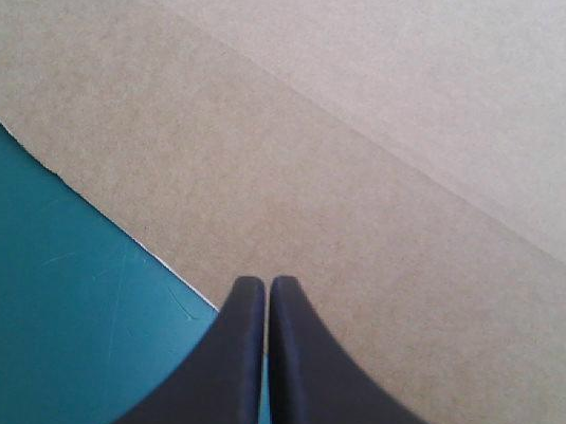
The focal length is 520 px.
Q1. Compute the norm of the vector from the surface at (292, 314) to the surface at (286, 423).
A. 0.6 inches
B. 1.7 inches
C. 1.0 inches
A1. C. 1.0 inches

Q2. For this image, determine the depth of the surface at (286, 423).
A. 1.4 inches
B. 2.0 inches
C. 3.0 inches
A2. C. 3.0 inches

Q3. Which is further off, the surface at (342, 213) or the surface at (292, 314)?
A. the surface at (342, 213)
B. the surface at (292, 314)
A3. A. the surface at (342, 213)

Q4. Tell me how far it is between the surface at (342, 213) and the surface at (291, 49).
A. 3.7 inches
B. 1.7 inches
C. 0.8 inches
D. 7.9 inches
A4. A. 3.7 inches

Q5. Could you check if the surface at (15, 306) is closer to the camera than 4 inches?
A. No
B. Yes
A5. A. No

